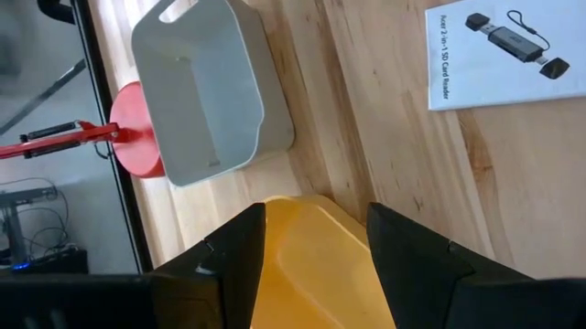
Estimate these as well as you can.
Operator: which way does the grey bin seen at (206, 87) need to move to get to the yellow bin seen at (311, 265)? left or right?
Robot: Right.
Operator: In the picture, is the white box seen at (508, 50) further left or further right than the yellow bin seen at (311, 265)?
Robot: Right.
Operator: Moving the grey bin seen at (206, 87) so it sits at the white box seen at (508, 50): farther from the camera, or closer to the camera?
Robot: Closer.
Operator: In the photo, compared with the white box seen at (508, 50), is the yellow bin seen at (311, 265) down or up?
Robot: Down.
